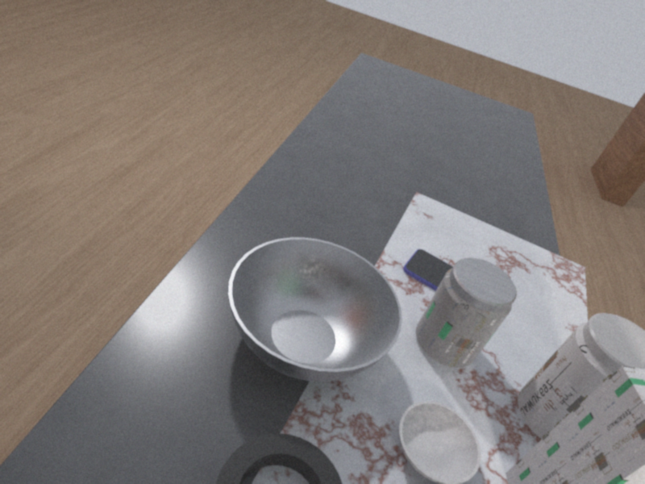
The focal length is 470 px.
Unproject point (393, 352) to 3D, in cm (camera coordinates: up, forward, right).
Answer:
(-13.7, 58.5, 8.7)

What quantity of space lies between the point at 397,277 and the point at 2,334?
103.0cm

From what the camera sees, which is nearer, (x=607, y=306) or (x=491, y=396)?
(x=491, y=396)

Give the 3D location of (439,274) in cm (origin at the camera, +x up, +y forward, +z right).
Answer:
(-4.9, 71.2, 17.6)

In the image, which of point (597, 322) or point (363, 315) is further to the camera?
point (363, 315)

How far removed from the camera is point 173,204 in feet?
5.578

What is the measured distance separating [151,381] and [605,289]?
6.556ft

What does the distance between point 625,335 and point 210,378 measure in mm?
430

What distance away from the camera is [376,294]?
0.579 m

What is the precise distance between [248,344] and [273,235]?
0.832 ft

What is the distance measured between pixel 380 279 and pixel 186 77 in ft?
7.498

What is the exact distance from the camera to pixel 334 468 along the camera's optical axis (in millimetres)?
433

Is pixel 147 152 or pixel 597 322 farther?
pixel 147 152

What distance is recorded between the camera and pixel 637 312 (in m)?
1.892

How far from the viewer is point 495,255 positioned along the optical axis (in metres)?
0.802

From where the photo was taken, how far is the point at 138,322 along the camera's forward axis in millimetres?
529

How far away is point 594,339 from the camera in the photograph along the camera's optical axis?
469mm

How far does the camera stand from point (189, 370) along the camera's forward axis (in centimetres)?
49.9

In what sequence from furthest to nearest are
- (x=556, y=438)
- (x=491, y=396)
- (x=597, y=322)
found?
(x=491, y=396), (x=597, y=322), (x=556, y=438)

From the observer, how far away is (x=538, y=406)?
0.529 m

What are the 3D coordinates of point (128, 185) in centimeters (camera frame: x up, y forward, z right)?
(20.3, 171.7, -70.4)

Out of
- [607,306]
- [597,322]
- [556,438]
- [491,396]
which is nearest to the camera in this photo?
[556,438]

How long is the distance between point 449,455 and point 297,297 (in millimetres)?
249
